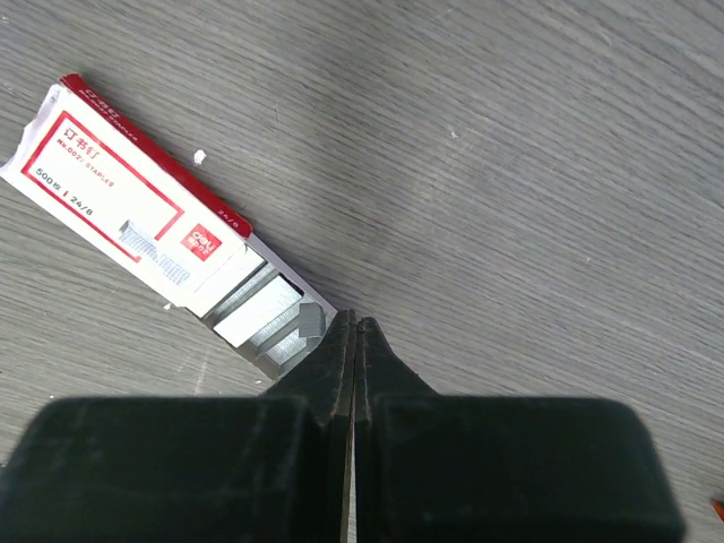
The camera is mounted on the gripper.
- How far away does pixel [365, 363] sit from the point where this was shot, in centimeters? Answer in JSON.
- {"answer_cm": 9.9}
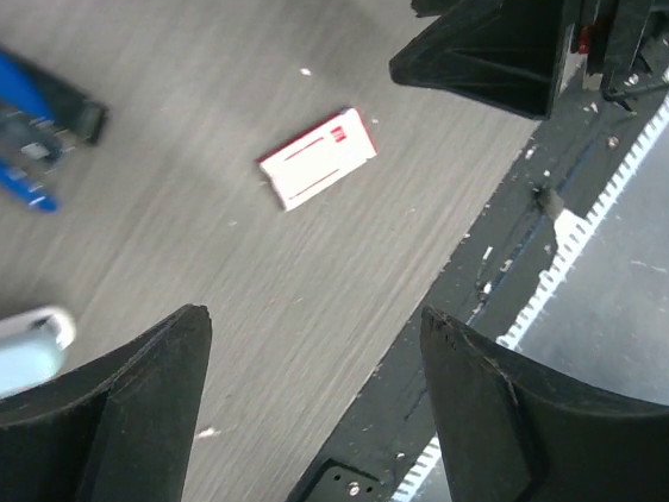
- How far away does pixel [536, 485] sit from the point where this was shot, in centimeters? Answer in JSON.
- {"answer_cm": 7.1}
